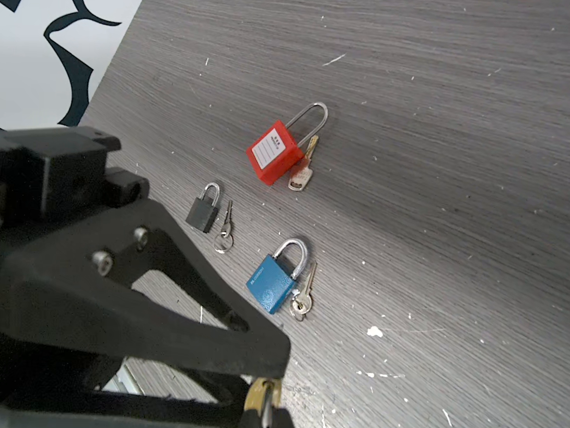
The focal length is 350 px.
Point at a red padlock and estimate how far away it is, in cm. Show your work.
Pixel: (274, 153)
Endpoints: (275, 123), (303, 153)
Size in pixels = √((303 - 275)² + (153 - 123)²) = 41 px
Physical size ≈ 4.0 cm
Distance = focal length · physical size / size in pixels = 350 · 4.0 / 41 = 34.1 cm
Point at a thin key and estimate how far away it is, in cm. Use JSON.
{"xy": [302, 172], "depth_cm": 33.2}
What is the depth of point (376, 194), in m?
0.288
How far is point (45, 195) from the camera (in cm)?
10.4
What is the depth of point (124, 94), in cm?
55.0
